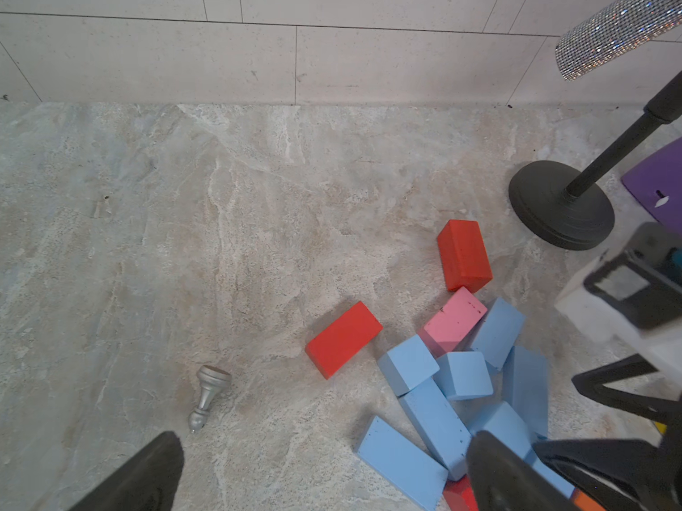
To reach the red brick located at [459, 493], which way would the red block located at [354, 329] need to slide across the image, right or left?
right
Would you say the pink brick located at [450, 326] is to the right of my fingertips? (yes/no)
yes
Starting at the red brick located at [459, 493] in the picture, would you move down or up to reach the red block located at [354, 329]?
up
